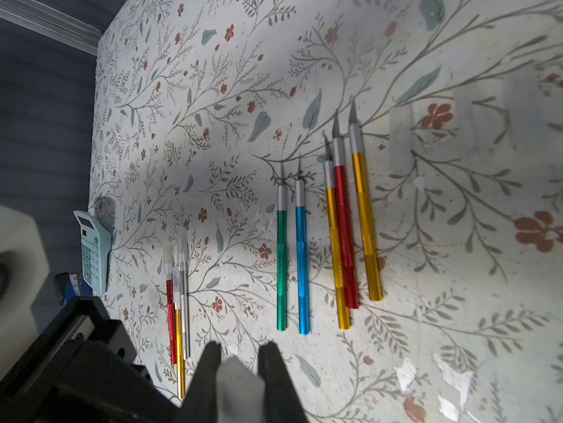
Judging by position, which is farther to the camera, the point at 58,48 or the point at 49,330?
the point at 58,48

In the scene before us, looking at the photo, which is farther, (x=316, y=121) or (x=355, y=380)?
(x=316, y=121)

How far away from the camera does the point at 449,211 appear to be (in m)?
0.18

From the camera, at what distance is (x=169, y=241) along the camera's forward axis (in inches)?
14.64

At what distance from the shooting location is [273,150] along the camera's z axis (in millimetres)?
264

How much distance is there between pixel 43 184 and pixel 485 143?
0.78 m

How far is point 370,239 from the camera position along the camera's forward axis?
20.0 cm

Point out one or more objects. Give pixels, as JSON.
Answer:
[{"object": "clear protective cap", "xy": [238, 391]}]

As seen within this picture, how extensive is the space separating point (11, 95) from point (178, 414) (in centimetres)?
80.8

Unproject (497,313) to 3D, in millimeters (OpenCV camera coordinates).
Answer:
(109, 48, 164)

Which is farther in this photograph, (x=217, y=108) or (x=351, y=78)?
(x=217, y=108)

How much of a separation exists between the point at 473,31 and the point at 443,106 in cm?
4.0

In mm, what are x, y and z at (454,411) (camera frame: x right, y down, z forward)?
(92, 101, 174)

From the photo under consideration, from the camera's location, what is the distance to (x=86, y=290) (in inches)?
22.02

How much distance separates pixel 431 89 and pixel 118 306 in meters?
0.52

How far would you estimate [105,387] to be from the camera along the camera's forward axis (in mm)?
100

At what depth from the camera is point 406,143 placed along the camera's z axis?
19.0 centimetres

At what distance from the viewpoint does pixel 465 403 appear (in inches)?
6.75
